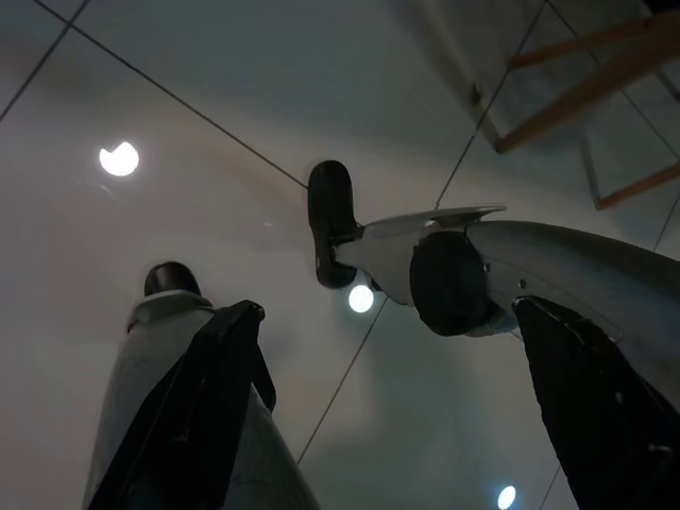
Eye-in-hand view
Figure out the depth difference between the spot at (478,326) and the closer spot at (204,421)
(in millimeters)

225

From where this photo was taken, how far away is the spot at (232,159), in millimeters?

603

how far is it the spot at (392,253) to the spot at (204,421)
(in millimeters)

340

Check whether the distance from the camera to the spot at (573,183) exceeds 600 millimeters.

Yep.

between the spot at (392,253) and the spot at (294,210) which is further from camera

spot at (294,210)

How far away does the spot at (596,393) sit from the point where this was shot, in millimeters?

79

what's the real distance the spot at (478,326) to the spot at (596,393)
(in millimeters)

226

